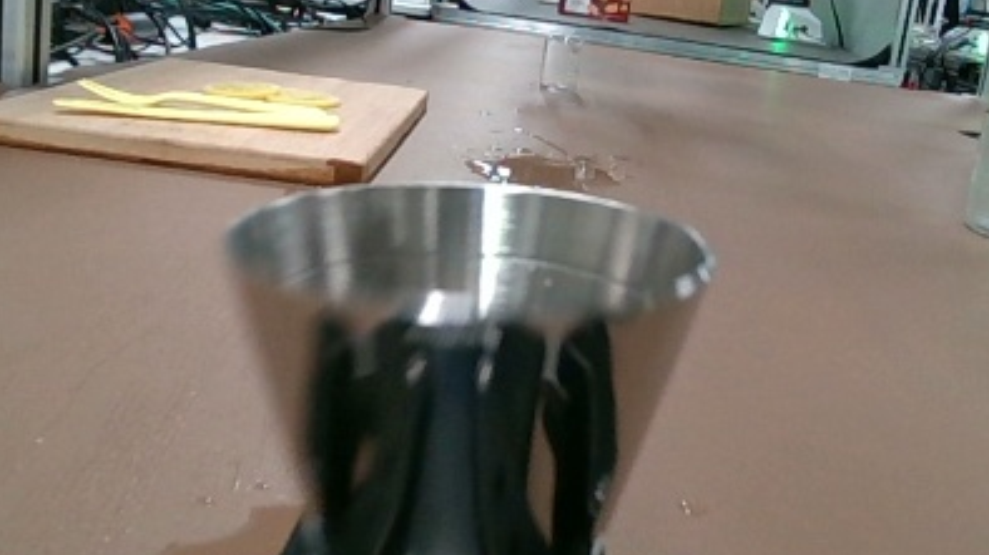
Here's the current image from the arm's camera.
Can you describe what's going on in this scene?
A shiny metal cup stands close to the camera on a brown tabletop, with a wet puddle and droplets behind it. To the left, yellow utensils, including a fork, lie on a wooden board. Clear glass-like containers, a metal frame and tangled cables can be seen farther back and to the sides.
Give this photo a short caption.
Metal cup on a wet brown table
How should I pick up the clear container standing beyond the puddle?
Grip it gently around its sides and keep it upright, as it may be fragile or wet.
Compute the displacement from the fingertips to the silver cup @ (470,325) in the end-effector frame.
0.6 cm to the right, then 5.4 cm up, then 7.3 cm back.
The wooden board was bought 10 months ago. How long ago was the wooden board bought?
10 months ago
